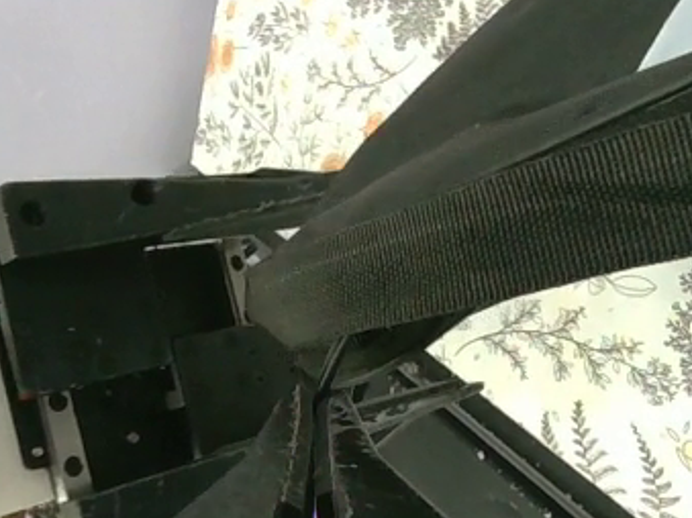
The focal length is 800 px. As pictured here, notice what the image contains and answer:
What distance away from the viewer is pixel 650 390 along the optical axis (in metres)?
0.316

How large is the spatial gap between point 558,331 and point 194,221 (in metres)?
0.191

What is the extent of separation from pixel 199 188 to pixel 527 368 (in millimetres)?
200

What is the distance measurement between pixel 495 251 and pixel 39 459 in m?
0.152

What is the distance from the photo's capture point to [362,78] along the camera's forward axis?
0.506 metres

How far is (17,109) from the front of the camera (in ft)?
2.312

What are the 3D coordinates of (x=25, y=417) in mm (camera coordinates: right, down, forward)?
(-91, 45, 221)

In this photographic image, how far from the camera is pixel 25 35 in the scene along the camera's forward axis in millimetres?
687

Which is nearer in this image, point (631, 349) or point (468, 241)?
point (468, 241)

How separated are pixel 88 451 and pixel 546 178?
0.514 ft

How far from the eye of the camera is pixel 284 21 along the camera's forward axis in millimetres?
598

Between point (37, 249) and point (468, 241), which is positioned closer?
point (468, 241)

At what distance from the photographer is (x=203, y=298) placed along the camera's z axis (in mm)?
267

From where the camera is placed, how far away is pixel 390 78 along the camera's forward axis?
47.9 centimetres

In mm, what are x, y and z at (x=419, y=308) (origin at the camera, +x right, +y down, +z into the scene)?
(13, 9, 140)

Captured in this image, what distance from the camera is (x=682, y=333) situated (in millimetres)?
305

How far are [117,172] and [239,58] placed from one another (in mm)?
186

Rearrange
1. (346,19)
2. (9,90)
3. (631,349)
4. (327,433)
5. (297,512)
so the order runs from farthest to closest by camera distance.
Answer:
(9,90)
(346,19)
(631,349)
(327,433)
(297,512)

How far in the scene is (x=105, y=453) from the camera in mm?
226

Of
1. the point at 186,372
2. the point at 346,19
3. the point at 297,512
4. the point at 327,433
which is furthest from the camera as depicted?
the point at 346,19

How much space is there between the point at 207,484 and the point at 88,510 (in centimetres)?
3.3

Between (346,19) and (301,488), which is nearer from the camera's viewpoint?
(301,488)

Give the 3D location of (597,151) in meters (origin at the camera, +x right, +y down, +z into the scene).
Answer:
(0.037, -0.016, 0.120)
